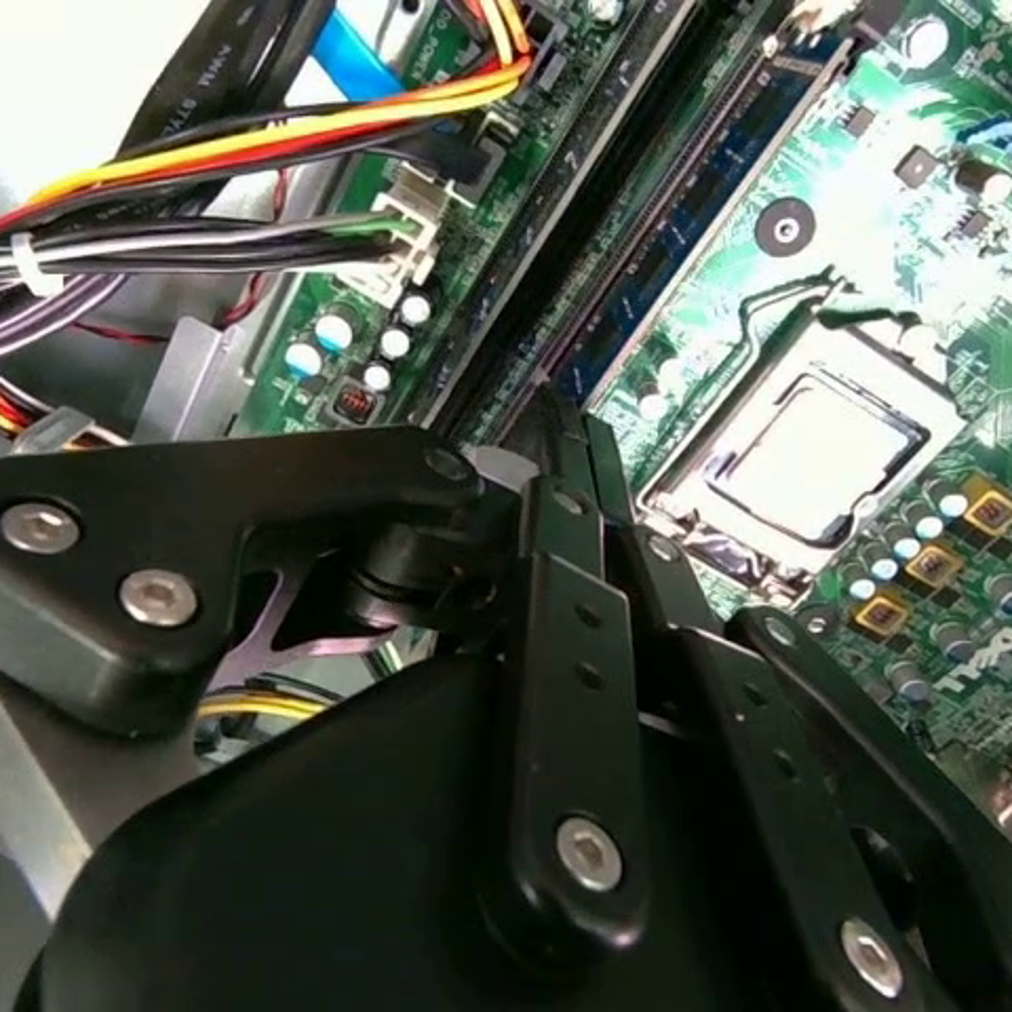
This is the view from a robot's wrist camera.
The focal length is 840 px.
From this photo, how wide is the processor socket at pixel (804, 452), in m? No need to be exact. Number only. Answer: 0.07
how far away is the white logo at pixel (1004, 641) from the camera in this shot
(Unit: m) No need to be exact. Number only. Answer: 0.22
